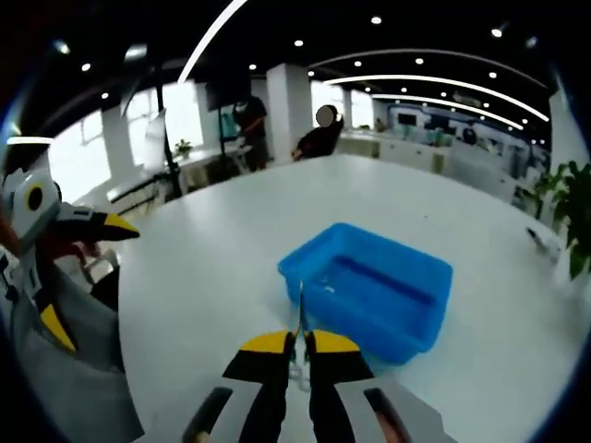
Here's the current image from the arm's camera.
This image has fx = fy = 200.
### Give the depth of point [318, 343] relative to the camera.
8.4 centimetres.

### If you stretched a string from point [320, 67] straight to point [213, 273], how long would it be?
487.4 centimetres.

### Find the distance between point [393, 164] and the camera.
86.7 centimetres.

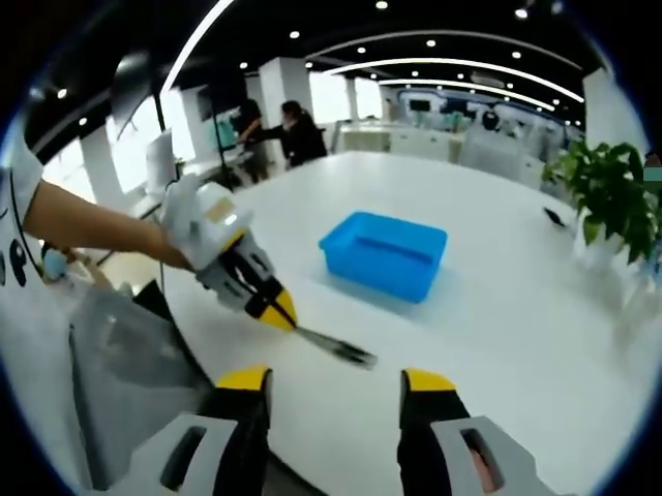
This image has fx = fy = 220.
### Give the depth of point [337, 364] relative to the camera.
22.7 centimetres.

### If you stretched a string from point [347, 397] straight to point [368, 142], how long would it be?
383.6 centimetres.

### Find the distance between point [379, 96] and the camera.
467.3 centimetres.

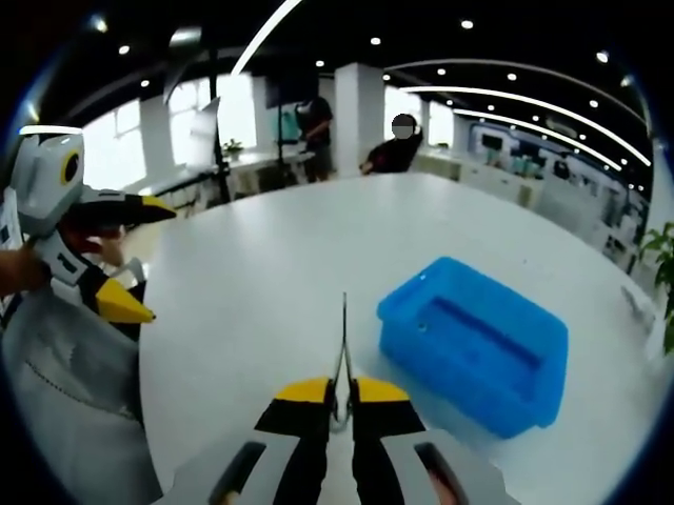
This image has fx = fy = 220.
### Give the depth of point [491, 130] relative to the camera.
373.8 centimetres.

### If you stretched a string from point [319, 284] straight to point [491, 130], how long would it be?
608.9 centimetres.

### Find the distance between point [269, 290] and the camera.
26.8 centimetres.

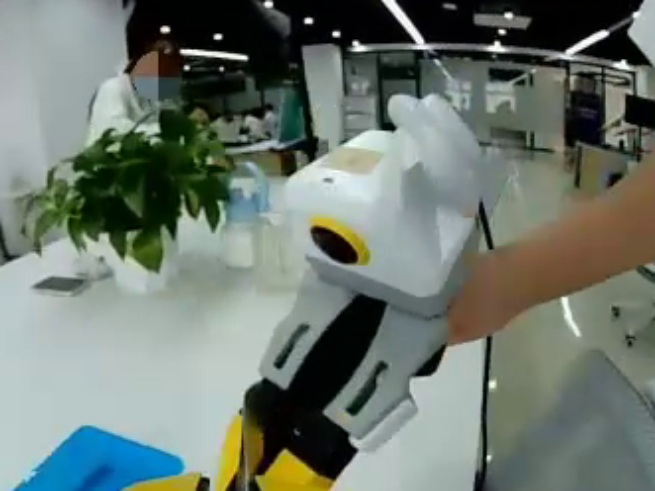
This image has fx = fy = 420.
### Give the depth of point [386, 226] relative to the camera.
14.6 centimetres.

### If you stretched a string from point [483, 32] straight to point [570, 90], how long would it be?
157.4 centimetres.

### Find the distance between point [119, 40] and the camera.
296.9 centimetres.

